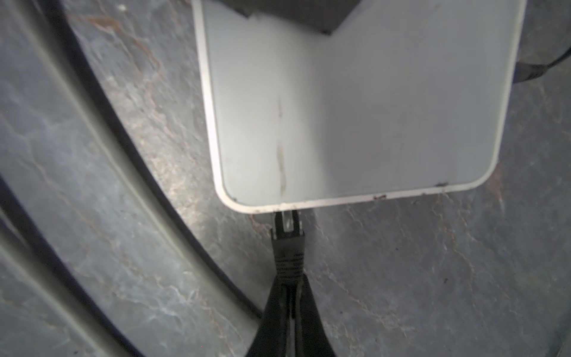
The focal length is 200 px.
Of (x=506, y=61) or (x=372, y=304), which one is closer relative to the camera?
(x=506, y=61)

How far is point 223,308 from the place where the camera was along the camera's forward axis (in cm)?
9.6

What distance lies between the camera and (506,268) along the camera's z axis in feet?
0.396

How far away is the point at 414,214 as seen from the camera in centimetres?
10.2

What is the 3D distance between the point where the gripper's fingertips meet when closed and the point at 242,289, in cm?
2.1

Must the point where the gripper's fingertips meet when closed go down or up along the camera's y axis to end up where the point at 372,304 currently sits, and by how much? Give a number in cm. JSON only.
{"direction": "down", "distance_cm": 1.8}

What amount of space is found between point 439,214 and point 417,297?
0.155ft

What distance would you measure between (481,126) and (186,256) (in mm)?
132

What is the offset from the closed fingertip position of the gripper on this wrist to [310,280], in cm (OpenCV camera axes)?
(1.2, 0.1, 0.6)

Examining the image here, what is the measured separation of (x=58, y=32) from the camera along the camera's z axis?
0.065m

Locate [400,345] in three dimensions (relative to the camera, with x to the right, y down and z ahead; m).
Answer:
(0.067, 0.098, 0.121)

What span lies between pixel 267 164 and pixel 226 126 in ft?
0.058

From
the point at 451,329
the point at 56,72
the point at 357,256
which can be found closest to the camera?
the point at 56,72

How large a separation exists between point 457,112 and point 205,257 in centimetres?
11.8

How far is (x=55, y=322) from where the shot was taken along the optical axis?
0.086 metres

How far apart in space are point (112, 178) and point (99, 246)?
0.092 feet

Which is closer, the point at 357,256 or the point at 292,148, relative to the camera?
the point at 292,148

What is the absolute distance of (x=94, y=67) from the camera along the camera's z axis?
0.226 ft

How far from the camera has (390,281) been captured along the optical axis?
0.109 meters

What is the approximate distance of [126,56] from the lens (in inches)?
2.74

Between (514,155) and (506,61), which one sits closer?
(506,61)

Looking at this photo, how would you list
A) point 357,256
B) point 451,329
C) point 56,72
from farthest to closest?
point 451,329 > point 357,256 > point 56,72

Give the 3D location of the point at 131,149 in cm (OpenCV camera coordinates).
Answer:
(-5.9, -0.8, 7.6)

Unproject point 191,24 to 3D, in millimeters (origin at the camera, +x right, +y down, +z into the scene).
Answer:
(-34, -49, 71)

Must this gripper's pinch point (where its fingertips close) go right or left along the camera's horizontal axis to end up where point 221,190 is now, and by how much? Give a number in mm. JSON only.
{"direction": "left", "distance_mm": 22}

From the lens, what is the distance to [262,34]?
0.065 meters
